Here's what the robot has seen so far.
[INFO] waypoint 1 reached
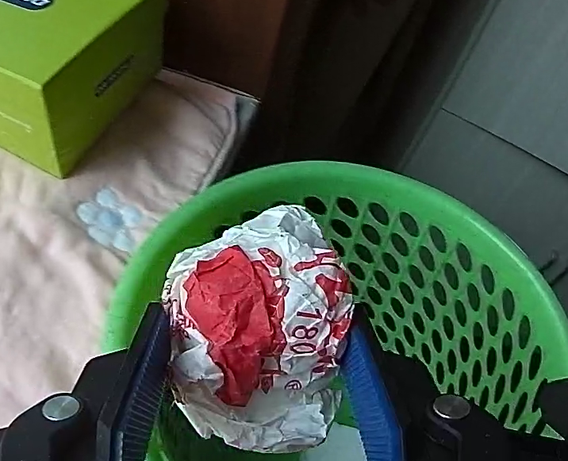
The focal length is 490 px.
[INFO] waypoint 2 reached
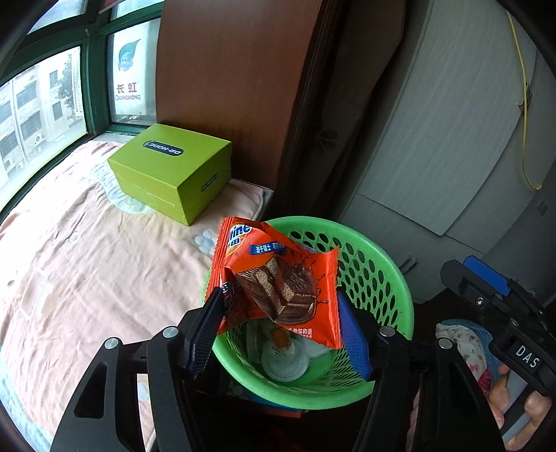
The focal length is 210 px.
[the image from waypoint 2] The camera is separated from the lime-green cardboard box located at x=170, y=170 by 11 inches.
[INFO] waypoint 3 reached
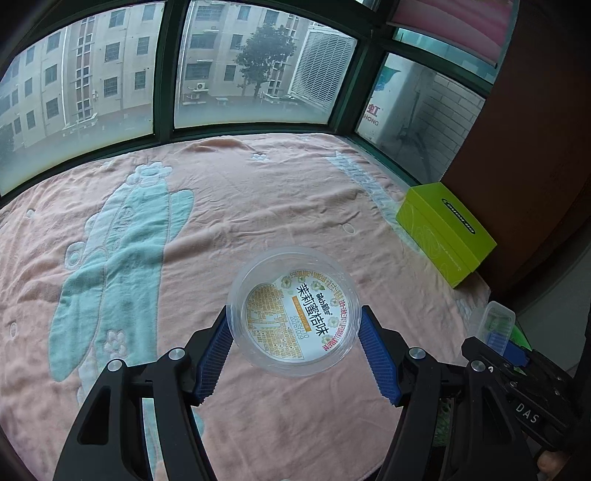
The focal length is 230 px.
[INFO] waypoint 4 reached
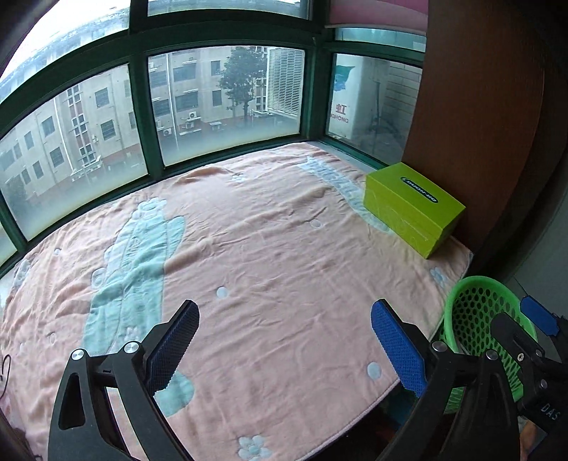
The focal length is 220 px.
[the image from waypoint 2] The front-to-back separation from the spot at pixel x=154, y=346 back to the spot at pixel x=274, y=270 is 2 inches.
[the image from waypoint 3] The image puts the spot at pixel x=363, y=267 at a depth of 14 inches.
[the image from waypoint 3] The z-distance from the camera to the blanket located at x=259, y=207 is 15 inches.
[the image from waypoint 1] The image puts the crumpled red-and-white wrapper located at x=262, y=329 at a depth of 4 inches.
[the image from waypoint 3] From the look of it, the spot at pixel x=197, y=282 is 10 inches from the camera.
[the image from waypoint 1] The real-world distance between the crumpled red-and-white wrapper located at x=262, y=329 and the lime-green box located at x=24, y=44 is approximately 10 inches.
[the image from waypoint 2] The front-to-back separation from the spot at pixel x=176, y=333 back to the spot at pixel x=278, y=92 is 8 inches.
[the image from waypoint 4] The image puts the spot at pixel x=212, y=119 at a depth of 24 inches.
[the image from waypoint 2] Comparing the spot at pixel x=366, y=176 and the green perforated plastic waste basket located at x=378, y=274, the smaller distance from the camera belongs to the green perforated plastic waste basket located at x=378, y=274.
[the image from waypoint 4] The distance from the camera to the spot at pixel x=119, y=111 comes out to 16 inches.
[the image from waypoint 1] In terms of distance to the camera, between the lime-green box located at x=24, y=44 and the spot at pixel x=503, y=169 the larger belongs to the spot at pixel x=503, y=169.
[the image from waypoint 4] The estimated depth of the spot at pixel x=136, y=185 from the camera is 22 inches.
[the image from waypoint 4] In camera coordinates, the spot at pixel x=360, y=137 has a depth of 39 inches.
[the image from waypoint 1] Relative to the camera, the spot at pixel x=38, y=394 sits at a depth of 9 inches.
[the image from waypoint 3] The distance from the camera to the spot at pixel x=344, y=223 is 16 inches.
